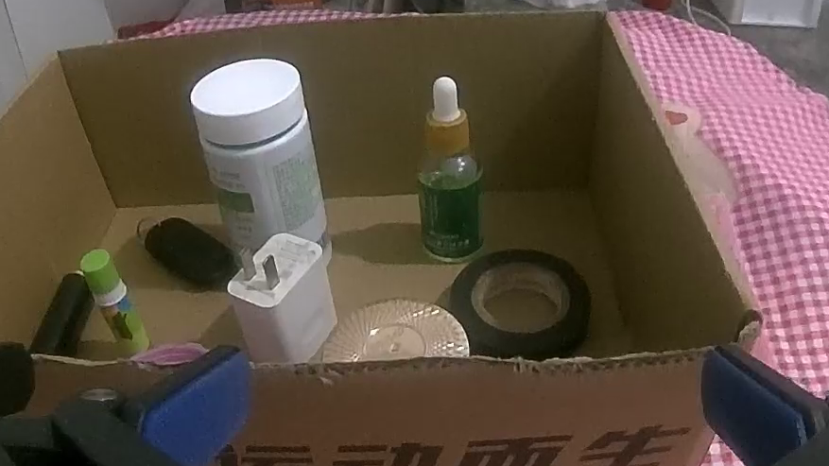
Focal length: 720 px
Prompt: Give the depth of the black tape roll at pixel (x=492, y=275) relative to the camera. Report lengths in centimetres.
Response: 34.7 cm

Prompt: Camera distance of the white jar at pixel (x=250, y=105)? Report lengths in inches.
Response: 11.8 in

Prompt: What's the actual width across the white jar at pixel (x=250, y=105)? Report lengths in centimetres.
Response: 5.0 cm

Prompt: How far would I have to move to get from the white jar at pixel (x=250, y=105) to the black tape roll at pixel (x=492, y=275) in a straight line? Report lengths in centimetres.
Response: 14.0 cm

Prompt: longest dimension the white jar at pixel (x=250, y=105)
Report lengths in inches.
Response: 3.3 in

